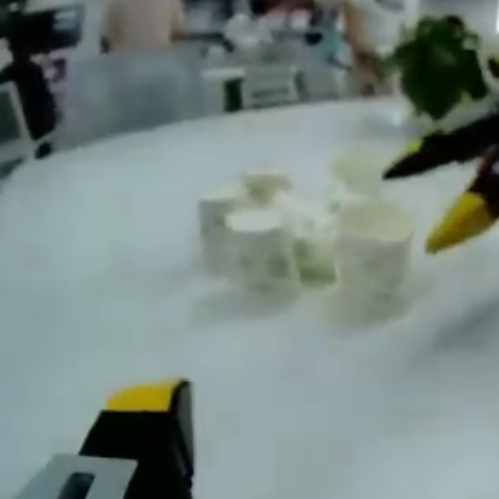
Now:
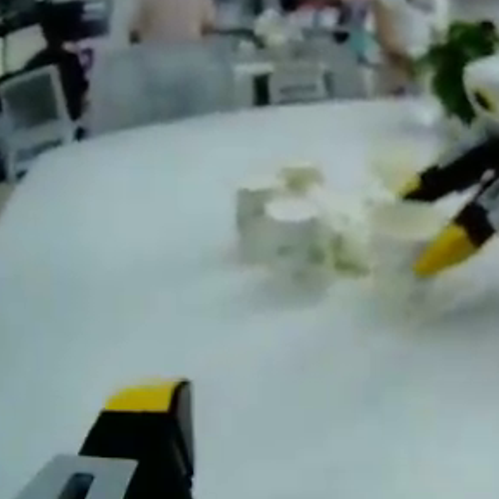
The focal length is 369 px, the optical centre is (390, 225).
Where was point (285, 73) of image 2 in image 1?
[257, 77]
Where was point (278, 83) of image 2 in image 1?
[250, 87]
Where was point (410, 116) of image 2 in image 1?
[380, 117]
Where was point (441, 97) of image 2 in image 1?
[410, 96]
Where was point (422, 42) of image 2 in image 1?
[391, 41]
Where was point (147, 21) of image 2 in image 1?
[118, 29]
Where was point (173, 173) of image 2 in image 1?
[145, 183]
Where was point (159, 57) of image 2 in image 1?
[131, 65]
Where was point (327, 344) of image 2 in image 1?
[303, 351]
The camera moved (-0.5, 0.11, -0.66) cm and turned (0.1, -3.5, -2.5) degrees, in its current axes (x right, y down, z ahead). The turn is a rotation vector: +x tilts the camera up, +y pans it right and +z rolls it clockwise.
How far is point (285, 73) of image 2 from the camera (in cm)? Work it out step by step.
Match in image 1: (257, 77)
Lens distortion: too large to triangulate
Depth ≈ 273.6 cm
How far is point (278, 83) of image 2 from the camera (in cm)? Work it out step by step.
Match in image 1: (250, 87)
Lens distortion: too large to triangulate
Depth ≈ 273.2 cm
